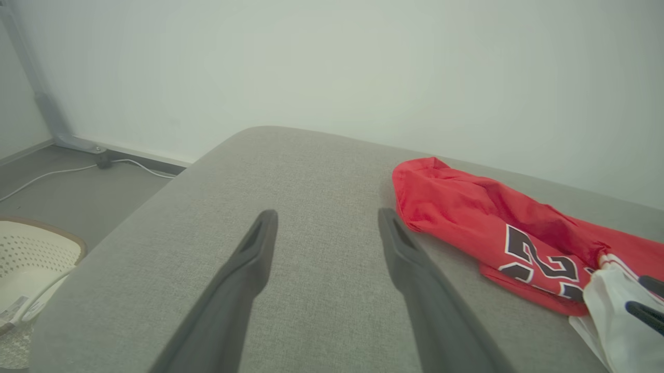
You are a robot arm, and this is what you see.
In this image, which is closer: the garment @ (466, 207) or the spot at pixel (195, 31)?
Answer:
the garment @ (466, 207)
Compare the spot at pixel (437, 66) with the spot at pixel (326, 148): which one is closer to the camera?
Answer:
the spot at pixel (326, 148)
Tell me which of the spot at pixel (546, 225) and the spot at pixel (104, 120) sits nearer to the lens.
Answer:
the spot at pixel (546, 225)
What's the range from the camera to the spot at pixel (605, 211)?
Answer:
~41.7 cm
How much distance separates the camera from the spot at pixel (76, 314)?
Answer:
~20.8 cm
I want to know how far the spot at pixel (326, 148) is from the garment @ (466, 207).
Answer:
~26.1 cm
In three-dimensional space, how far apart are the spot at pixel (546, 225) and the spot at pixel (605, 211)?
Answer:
~27.1 cm
